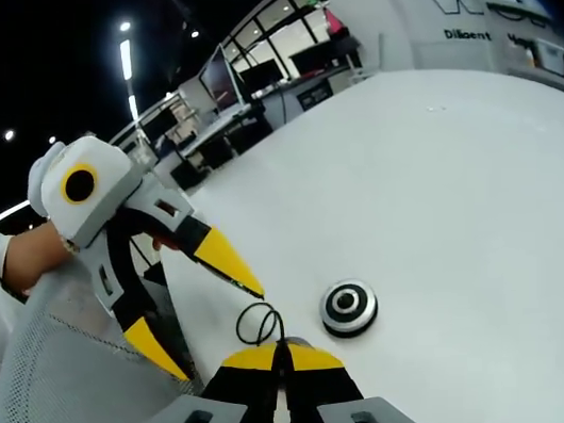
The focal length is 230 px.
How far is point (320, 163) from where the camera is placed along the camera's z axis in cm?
37.0

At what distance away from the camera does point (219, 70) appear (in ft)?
2.137

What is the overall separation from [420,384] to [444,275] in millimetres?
85

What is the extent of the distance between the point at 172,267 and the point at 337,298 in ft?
0.967

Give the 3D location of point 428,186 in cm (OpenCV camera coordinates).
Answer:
(16.4, -3.1, 21.4)

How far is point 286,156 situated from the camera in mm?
469

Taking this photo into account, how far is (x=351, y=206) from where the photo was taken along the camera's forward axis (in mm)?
251

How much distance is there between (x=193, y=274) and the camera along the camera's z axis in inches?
11.62

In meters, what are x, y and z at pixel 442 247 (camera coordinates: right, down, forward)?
(0.137, 0.027, 0.155)

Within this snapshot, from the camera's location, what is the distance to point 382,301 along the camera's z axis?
14.9 centimetres

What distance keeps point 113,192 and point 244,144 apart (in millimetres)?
2638

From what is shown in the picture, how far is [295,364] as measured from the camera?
0.248 feet

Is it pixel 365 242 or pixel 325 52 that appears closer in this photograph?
pixel 365 242

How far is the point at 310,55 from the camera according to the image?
7.897 feet

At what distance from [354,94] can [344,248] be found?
27.35 inches

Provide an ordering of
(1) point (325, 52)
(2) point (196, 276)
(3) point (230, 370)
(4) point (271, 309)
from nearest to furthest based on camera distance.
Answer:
(3) point (230, 370)
(4) point (271, 309)
(2) point (196, 276)
(1) point (325, 52)

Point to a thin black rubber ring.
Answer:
(260,325)

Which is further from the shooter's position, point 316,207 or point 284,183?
point 284,183
